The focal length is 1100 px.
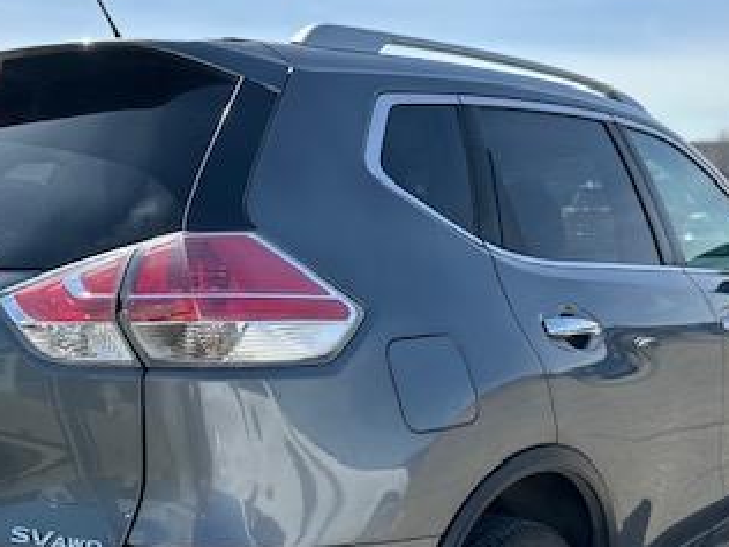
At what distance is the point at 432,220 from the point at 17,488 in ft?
3.43

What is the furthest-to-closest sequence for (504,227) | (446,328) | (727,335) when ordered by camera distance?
(727,335), (504,227), (446,328)

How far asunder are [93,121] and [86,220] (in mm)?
318

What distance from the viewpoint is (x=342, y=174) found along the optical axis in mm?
2266

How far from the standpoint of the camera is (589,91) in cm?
363

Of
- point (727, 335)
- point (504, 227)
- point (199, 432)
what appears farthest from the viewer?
point (727, 335)

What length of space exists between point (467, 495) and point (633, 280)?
3.68 ft

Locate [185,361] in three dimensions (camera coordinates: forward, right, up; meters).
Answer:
(1.91, -0.31, -0.15)

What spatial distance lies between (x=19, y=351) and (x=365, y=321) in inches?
25.5

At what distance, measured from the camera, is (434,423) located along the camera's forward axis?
7.13ft

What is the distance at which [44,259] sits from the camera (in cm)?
204

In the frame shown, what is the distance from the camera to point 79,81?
2388 mm

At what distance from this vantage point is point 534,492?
8.92 ft

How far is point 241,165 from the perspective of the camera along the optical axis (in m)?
2.12

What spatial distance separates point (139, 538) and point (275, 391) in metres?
0.35

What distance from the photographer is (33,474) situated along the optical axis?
195 centimetres

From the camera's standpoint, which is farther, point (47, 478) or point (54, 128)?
point (54, 128)

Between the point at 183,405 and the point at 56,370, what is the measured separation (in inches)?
9.8

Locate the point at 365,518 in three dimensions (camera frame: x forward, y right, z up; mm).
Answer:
(2035, 3, -454)

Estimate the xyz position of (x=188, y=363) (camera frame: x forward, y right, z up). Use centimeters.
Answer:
(191, -31, -16)

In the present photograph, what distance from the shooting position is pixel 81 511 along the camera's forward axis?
6.25 ft

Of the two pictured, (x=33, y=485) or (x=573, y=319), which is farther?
(x=573, y=319)
